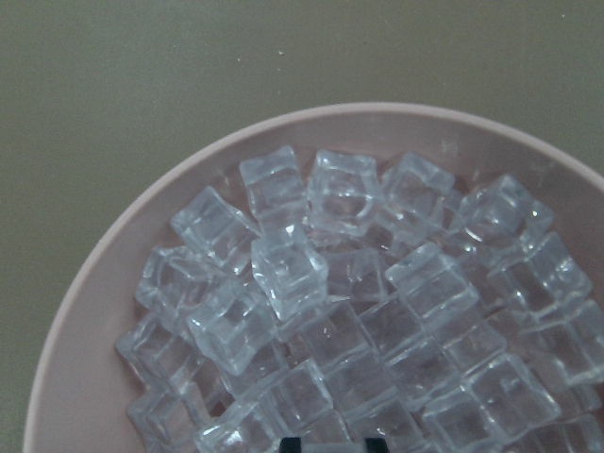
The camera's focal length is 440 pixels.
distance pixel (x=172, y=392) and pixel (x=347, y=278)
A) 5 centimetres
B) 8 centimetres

B)

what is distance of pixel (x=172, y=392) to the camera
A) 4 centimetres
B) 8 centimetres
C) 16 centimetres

C)

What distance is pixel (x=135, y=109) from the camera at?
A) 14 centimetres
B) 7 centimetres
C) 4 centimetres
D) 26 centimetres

D)

